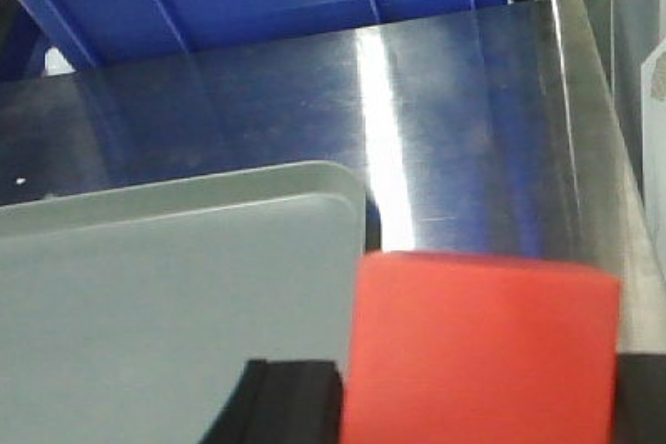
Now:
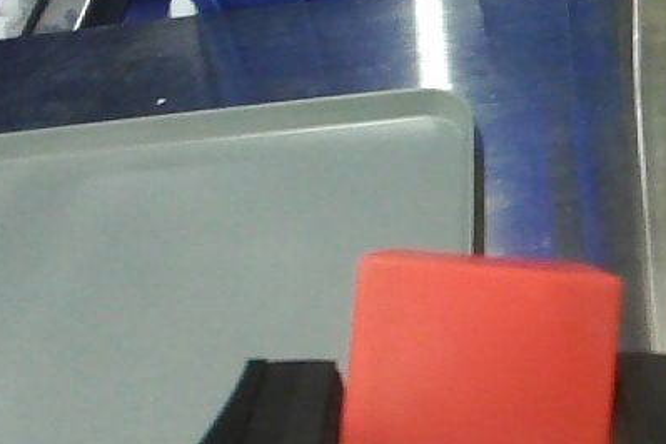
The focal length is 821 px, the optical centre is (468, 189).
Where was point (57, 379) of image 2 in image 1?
out of view
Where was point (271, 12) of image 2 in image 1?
[151, 68]
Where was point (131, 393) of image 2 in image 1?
out of view
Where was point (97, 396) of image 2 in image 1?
out of view
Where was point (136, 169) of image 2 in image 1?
out of view
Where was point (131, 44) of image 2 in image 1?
out of view
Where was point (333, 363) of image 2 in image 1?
on the gripper
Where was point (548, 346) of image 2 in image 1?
moved
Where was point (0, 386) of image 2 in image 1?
out of view
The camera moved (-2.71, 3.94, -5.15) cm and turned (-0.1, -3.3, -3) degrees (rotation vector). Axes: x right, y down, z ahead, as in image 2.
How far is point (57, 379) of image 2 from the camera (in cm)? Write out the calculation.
Same point in image 1: out of view, so can't triangulate
Estimated depth ~ 40.0 cm
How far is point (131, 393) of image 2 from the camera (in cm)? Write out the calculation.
Same point in image 1: out of view, so can't triangulate
Estimated depth ~ 38.7 cm
